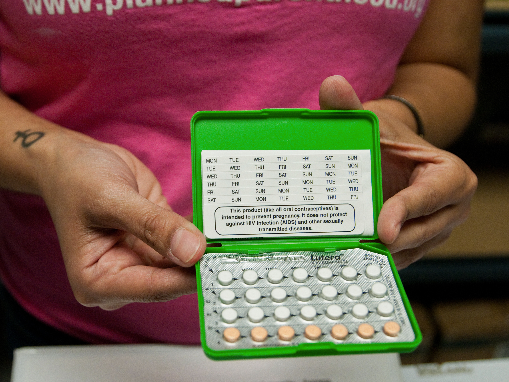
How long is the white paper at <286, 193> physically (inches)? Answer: 3.0 inches.
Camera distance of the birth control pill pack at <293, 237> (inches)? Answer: 10.6 inches.
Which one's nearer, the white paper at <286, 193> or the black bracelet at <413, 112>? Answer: The white paper.
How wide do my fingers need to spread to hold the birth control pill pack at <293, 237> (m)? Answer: 0.082 meters.
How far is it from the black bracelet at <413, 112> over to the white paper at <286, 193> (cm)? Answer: 11.0 centimeters.
